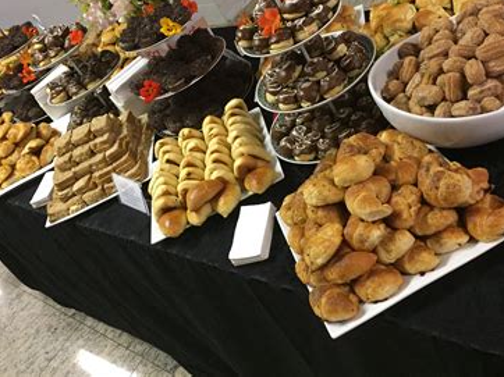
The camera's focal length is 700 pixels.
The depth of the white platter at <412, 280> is nine hundred fifty-five millimetres.
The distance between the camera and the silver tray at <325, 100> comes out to one thousand one hundred ninety millimetres.
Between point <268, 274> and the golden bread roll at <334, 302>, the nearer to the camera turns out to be the golden bread roll at <334, 302>.
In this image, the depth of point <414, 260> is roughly nine hundred forty-nine millimetres.
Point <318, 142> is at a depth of one thousand two hundred fifty-five millimetres.
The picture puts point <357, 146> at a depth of one thousand fifty-six millimetres.
